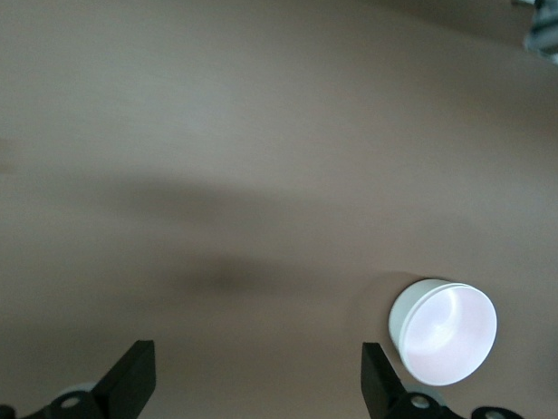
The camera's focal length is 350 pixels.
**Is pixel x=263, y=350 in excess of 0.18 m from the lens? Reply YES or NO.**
YES.

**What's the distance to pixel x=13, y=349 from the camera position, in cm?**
About 33.3 cm.

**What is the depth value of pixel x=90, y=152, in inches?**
Around 12.5 in.

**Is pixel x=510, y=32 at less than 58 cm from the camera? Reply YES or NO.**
YES.

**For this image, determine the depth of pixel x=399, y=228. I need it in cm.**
Maybe 40.1 cm.

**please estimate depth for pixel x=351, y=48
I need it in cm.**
The depth is 35.0 cm.

